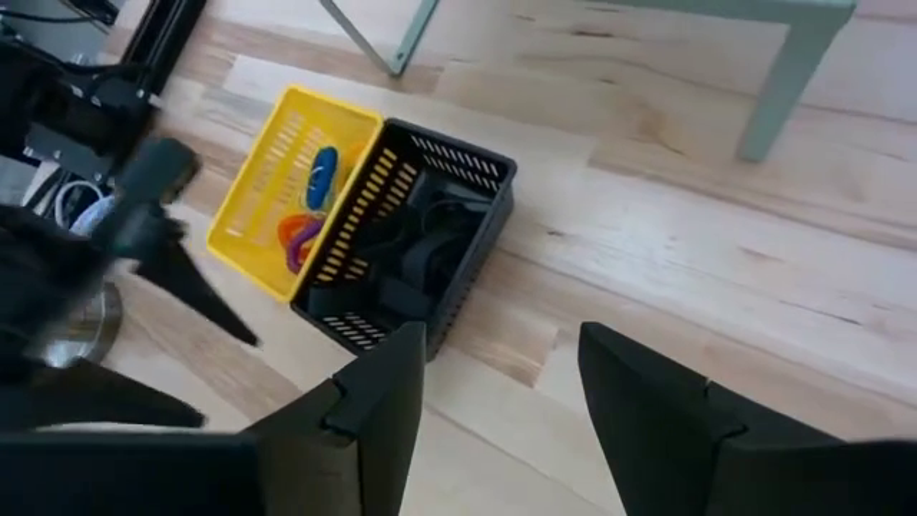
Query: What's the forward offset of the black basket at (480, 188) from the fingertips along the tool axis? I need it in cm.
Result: 25.1 centimeters
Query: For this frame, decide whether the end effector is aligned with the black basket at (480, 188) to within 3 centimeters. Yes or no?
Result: yes
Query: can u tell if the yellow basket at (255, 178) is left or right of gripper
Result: left
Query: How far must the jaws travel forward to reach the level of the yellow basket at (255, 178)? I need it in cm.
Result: 29.5 centimeters
